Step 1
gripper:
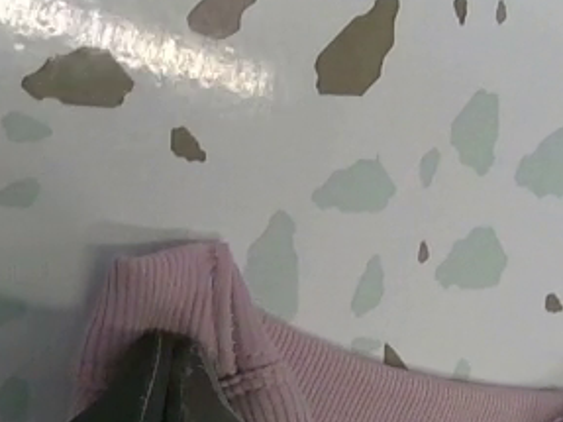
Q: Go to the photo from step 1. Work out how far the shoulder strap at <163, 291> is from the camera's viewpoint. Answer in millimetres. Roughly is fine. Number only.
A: 144
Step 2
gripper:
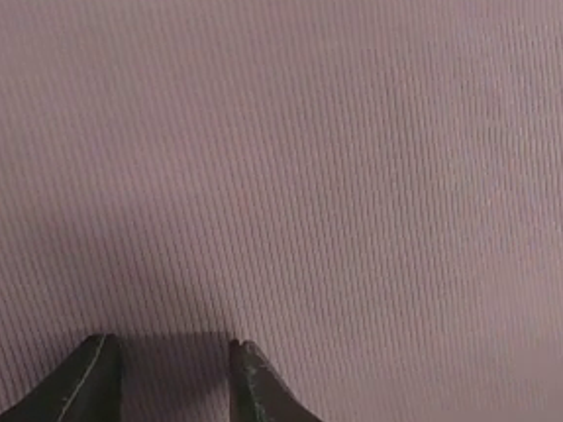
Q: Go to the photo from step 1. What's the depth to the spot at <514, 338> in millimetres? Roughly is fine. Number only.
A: 205
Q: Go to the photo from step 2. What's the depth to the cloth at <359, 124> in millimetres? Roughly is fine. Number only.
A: 180
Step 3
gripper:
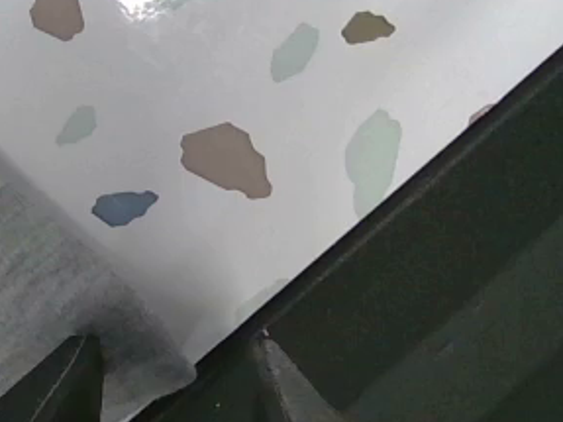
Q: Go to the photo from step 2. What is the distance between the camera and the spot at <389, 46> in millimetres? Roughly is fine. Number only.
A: 177
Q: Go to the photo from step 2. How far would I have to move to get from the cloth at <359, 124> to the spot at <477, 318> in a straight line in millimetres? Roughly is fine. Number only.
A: 64
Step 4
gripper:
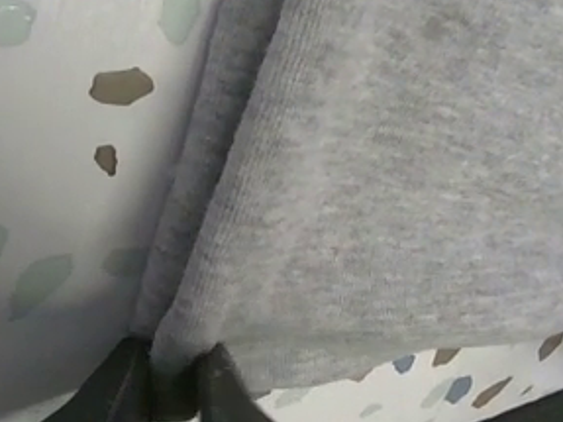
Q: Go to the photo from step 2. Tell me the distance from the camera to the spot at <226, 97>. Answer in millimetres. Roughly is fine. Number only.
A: 167
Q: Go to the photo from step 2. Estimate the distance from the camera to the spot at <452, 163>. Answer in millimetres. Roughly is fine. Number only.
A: 191
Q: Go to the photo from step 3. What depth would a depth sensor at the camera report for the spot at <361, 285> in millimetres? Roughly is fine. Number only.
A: 165
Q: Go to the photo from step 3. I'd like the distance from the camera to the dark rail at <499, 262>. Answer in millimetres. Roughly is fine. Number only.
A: 175
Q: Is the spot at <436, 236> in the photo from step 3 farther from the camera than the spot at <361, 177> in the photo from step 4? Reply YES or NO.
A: YES
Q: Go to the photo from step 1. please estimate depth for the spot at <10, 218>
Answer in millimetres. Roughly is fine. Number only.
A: 131
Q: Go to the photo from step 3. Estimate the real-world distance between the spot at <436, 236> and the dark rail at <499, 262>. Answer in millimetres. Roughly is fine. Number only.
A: 18
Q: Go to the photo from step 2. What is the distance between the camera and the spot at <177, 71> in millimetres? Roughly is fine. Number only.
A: 163
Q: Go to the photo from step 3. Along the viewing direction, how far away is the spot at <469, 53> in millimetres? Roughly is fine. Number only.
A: 155
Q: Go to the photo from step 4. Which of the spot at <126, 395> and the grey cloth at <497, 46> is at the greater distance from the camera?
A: grey cloth at <497, 46>
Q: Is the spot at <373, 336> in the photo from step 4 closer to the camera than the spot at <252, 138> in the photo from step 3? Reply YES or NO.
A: NO
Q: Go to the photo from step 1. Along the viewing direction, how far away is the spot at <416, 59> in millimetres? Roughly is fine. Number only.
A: 167
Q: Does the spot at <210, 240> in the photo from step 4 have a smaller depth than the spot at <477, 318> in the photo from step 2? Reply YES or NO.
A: YES
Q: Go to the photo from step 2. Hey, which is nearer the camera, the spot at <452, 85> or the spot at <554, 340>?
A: spot at <452, 85>
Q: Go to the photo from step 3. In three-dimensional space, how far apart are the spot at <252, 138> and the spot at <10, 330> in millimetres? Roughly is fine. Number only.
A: 59
